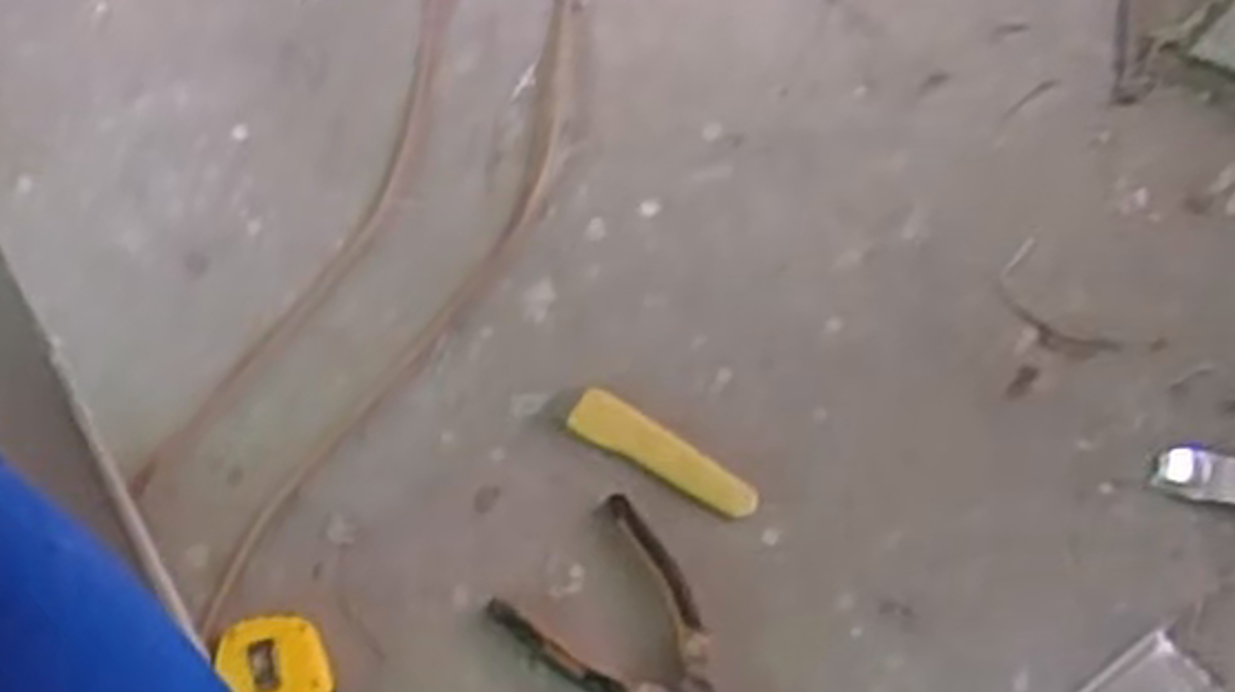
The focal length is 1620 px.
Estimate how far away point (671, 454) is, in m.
1.090
